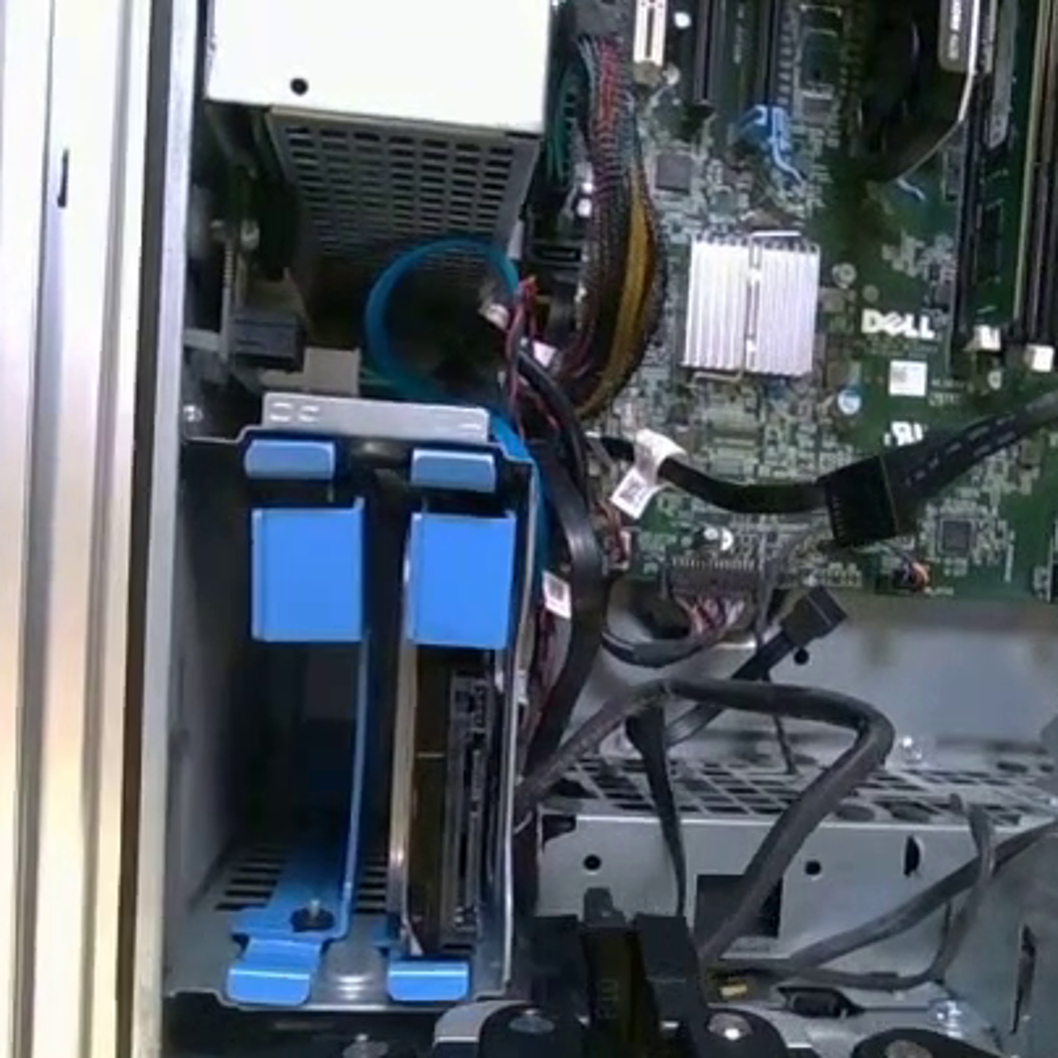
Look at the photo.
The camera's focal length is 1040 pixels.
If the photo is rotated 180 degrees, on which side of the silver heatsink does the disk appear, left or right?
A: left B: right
B
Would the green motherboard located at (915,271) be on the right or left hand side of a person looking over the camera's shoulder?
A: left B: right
B
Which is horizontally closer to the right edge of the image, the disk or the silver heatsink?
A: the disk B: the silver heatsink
B
